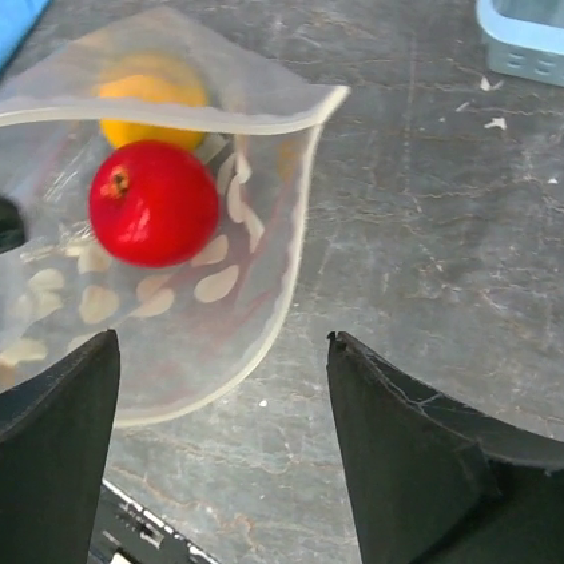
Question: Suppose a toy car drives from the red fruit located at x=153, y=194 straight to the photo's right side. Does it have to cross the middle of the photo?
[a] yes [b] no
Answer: a

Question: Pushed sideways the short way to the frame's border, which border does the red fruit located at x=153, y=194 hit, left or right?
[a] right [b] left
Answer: b

